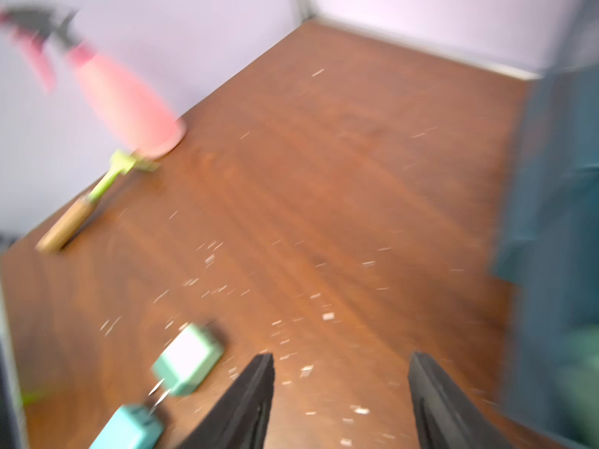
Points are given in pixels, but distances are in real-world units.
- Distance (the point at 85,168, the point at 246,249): 36 centimetres.
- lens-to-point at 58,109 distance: 43 centimetres.
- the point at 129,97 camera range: 41 centimetres.
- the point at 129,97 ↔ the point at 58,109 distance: 11 centimetres.
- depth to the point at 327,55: 48 centimetres.
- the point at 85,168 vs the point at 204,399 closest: The point at 204,399.
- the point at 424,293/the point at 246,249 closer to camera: The point at 424,293.
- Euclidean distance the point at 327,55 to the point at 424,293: 45 centimetres.
